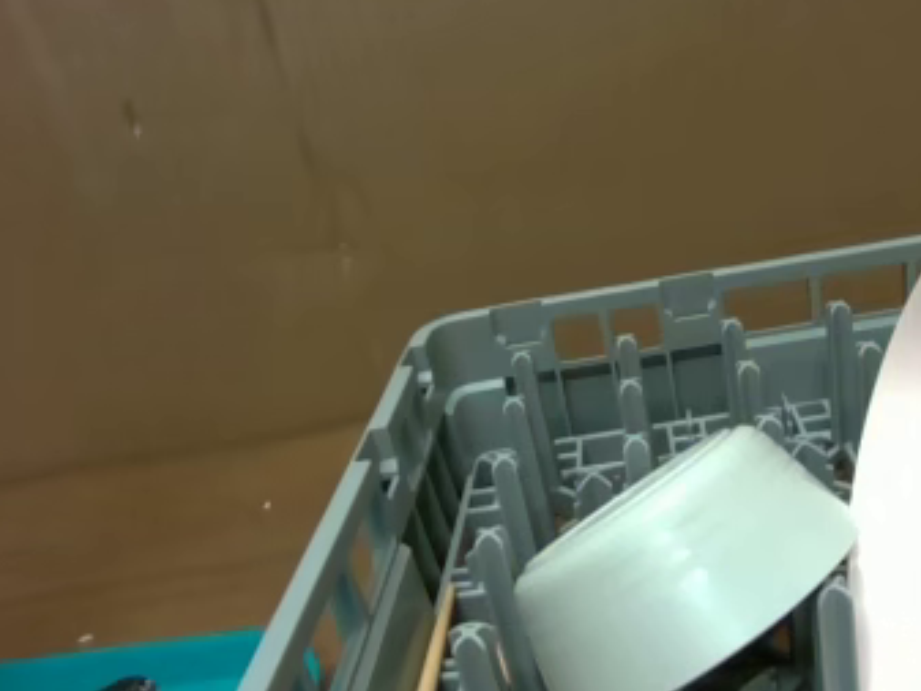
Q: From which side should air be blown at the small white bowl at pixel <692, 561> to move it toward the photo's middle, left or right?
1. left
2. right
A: 2
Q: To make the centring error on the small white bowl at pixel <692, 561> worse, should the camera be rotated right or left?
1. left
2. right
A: 1
